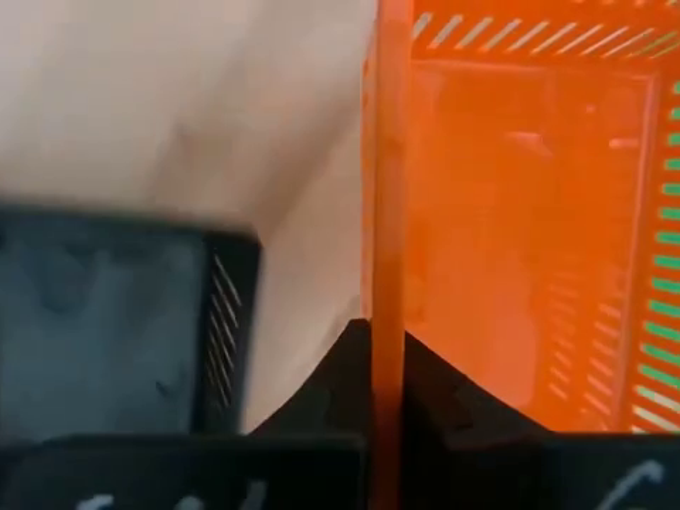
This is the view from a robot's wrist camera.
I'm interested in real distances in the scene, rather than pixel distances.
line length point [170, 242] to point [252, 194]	3.5 centimeters.
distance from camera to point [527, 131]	17.8 centimeters.
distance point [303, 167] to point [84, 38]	8.2 centimeters.
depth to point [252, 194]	17.1 centimeters.
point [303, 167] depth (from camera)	17.2 centimeters.
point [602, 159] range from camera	18.5 centimeters.
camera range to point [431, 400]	6.7 centimeters.
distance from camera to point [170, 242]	16.8 centimeters.
